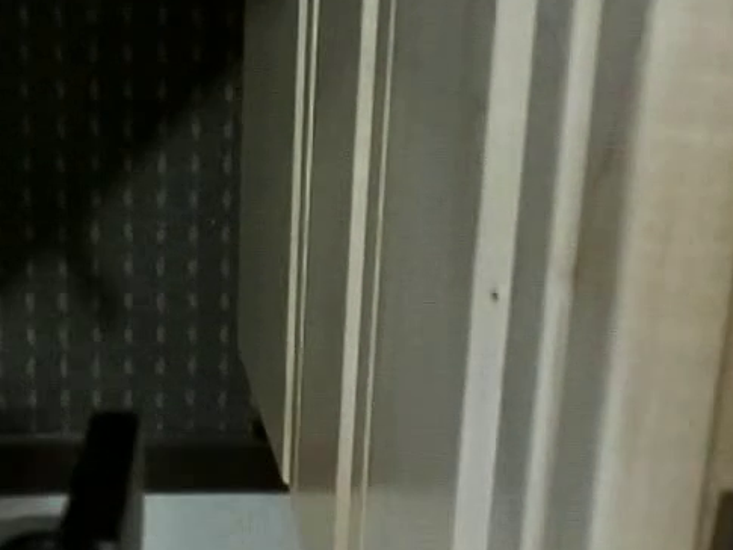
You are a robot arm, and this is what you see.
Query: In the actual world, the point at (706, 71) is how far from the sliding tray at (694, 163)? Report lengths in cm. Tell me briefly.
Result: About 1.3 cm.
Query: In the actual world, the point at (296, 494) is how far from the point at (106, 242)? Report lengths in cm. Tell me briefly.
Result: About 40.5 cm.
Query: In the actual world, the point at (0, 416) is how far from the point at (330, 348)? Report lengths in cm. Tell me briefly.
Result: About 53.4 cm.
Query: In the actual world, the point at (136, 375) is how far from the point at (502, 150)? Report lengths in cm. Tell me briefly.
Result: About 68.7 cm.
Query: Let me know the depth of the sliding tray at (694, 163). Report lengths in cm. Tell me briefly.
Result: Roughly 17.1 cm from the viewpoint.
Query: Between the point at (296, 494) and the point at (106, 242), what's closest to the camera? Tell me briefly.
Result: The point at (296, 494) is closer to the camera.
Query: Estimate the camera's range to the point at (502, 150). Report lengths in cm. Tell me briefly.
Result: It's about 23.9 cm away.
